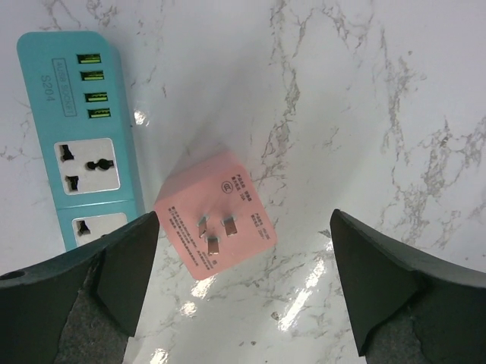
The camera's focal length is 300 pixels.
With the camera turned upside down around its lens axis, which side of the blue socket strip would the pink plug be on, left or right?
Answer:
left
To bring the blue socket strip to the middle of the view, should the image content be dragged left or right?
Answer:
right
